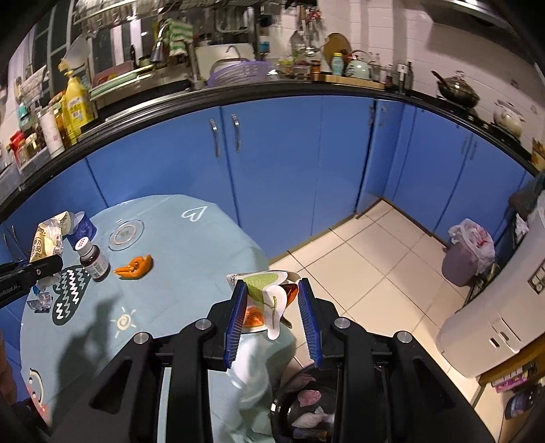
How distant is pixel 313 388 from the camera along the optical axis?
41.6cm

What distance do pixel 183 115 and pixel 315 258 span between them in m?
0.863

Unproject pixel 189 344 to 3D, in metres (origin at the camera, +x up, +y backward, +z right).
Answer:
(-0.039, -0.062, -0.029)

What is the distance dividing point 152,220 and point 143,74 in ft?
2.154

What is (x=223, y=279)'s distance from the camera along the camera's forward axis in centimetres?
26.1

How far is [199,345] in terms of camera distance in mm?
63

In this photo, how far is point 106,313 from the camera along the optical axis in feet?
0.698

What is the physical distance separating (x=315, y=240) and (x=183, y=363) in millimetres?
1105

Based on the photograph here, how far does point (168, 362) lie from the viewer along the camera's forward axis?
0.199 ft

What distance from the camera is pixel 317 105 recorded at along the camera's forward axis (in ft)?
2.025

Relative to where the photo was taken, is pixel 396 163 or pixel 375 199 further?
pixel 375 199

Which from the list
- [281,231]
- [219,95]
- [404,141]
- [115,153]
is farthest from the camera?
[404,141]

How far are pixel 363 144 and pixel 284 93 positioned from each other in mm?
547

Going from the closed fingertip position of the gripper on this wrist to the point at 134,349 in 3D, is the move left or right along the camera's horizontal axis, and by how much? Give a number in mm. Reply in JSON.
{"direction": "left", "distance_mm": 50}

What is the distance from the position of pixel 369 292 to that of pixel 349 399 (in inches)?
38.06

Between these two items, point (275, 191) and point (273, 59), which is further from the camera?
point (273, 59)

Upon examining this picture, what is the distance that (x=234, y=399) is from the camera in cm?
15.3

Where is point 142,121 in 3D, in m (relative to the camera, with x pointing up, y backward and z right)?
(0.258, -0.370, -0.303)

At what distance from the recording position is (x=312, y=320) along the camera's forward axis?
0.078 m

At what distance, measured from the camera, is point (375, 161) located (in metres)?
1.011

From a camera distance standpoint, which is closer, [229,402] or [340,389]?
[340,389]

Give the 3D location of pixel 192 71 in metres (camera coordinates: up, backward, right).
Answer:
(0.689, -0.657, -0.343)

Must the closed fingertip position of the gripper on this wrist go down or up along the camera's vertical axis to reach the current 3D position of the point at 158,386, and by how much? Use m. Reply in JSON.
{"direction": "down", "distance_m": 0.018}

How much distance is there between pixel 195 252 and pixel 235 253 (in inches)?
2.48

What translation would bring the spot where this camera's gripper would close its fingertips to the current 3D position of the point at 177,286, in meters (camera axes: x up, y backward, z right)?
(-0.036, -0.124, -0.128)

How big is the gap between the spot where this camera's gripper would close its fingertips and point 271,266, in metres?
0.891

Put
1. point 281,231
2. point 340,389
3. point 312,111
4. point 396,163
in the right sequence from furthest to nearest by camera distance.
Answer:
point 396,163, point 281,231, point 312,111, point 340,389
